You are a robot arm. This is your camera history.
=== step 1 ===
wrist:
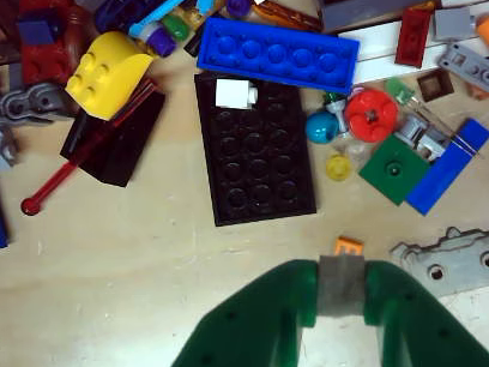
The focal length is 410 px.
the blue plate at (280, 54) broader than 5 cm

nope

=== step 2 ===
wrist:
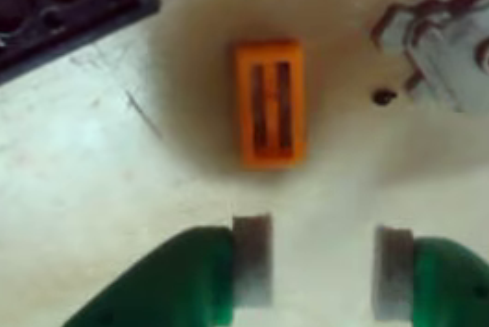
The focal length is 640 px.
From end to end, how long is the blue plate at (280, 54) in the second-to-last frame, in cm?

7.0 cm

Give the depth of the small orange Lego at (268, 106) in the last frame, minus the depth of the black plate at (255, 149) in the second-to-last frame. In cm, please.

-8.7 cm

